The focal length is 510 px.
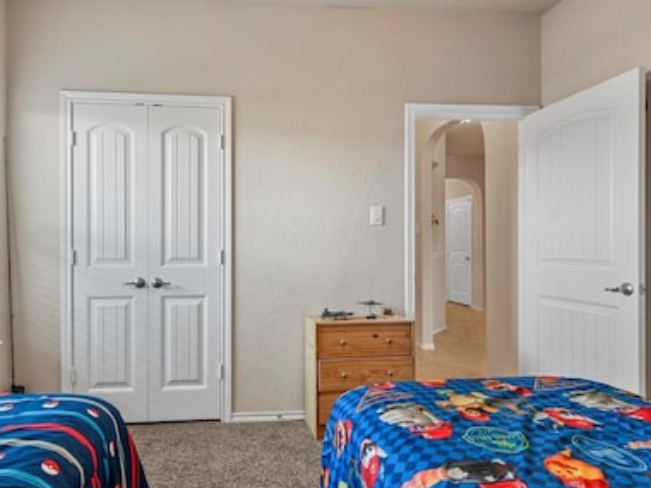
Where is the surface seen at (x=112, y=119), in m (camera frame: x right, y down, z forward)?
(-1.37, -0.80, 3.16)

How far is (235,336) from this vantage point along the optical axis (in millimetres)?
3346

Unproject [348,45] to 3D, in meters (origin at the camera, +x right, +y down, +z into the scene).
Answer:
(0.14, -1.34, 3.53)

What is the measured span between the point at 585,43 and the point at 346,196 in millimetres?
1725

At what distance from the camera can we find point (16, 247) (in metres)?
3.03

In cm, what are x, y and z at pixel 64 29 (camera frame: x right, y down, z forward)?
(-166, -136, 309)

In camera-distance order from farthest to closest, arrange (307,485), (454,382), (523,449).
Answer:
(307,485) → (454,382) → (523,449)

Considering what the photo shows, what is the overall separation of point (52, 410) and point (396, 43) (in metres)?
3.13

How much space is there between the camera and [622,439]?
52.6 inches

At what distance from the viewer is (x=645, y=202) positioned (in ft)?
9.46

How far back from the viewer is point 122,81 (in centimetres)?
318

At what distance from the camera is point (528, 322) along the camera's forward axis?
140 inches

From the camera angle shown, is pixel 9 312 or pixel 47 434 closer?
pixel 47 434

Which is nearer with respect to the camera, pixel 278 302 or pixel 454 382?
pixel 454 382

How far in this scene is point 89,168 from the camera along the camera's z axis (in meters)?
3.14

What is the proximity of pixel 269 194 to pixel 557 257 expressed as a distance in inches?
71.6

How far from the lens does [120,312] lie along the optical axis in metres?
3.18

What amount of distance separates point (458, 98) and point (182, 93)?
1.89 m

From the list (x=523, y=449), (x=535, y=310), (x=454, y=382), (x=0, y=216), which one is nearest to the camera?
(x=523, y=449)

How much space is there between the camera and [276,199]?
11.2 ft

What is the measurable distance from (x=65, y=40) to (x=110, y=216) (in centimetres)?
115

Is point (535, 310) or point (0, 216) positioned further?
point (535, 310)

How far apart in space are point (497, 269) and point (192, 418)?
2.65 m
